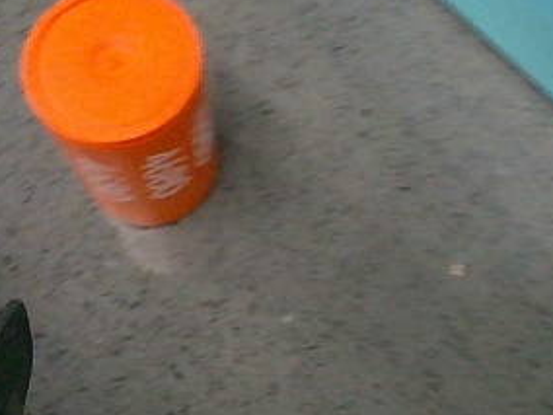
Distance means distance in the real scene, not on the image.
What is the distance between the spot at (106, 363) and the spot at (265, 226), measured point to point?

2.7 in

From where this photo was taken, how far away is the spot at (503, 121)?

11.1 in

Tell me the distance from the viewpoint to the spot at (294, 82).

11.2 in

